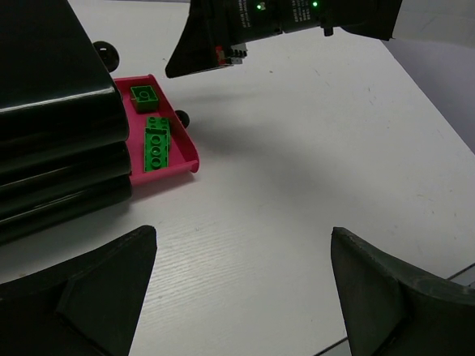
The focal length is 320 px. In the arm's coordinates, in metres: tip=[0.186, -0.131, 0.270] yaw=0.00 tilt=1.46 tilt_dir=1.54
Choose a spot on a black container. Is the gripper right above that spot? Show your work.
Black container: pixel (49, 122)
Where the gripper would land: (177, 330)
Gap right in the image ≈ -0.136 m
Gap up in the image ≈ 0.117 m
Image right, in the arm's axes = (cos(yaw), sin(yaw)) = (cos(0.00), sin(0.00)) = (1.000, 0.000)
Image up, in the arm's axes = (-sin(yaw), cos(yaw)) = (0.000, 1.000)
Move = gap right × image right + gap up × image up = -0.136 × (1.000, 0.000) + 0.117 × (0.000, 1.000) = (-0.136, 0.117) m
New position = tip + move = (0.186, -0.131) + (-0.136, 0.117) = (0.050, -0.014) m
Distance to move = √((-0.136)² + 0.117²) = 0.179 m
Lined up (within 0.02 m)? 0.179 ≥ 0.02, so no
